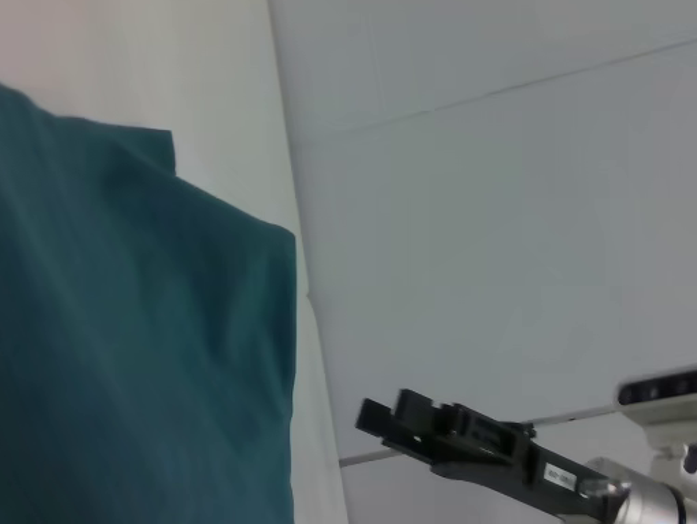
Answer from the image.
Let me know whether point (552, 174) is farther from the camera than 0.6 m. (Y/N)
Y.
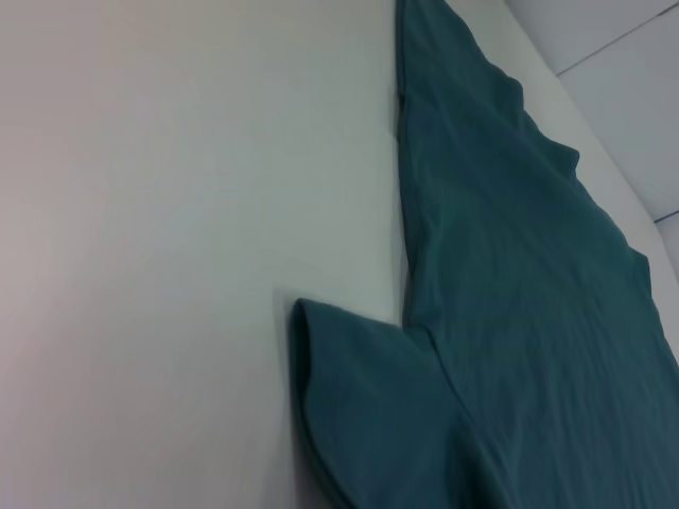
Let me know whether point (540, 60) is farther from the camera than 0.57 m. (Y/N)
Y.
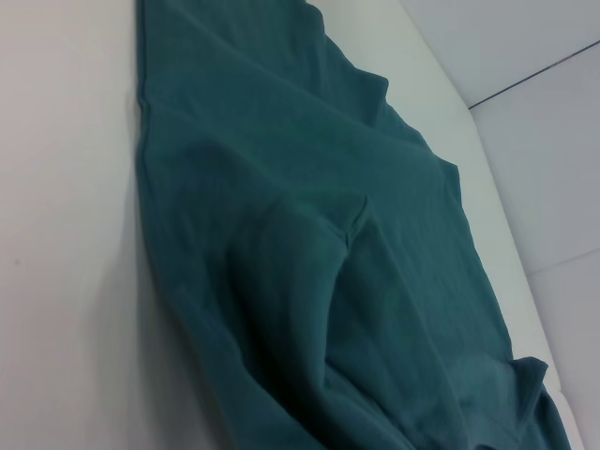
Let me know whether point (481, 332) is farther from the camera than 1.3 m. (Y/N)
N.
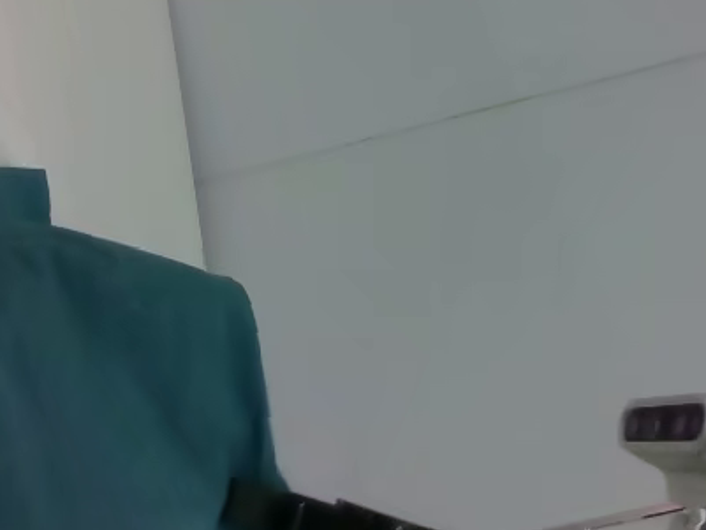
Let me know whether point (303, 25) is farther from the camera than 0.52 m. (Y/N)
Y.
